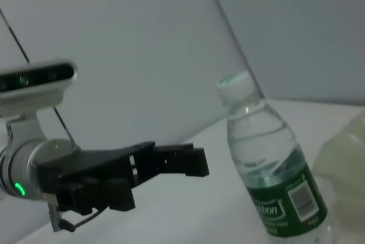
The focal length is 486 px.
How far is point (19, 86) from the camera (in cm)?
41.7
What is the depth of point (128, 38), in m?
0.86
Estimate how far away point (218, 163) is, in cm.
73.8
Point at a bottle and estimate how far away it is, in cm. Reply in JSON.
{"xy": [272, 179], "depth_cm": 42.2}
